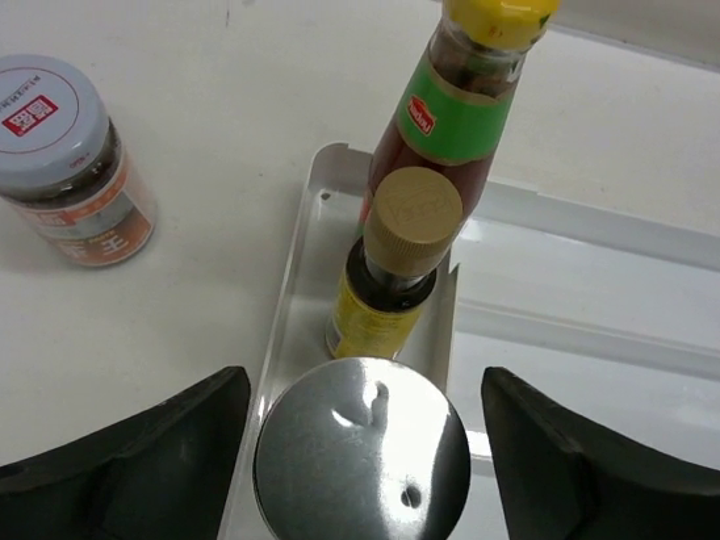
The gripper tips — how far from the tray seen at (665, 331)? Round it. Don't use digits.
ten inches

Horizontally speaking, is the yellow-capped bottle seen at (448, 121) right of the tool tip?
yep

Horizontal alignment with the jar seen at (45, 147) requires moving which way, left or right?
left

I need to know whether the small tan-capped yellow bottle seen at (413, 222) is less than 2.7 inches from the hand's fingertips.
yep

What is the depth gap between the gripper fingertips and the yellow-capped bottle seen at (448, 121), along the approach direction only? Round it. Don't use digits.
three inches

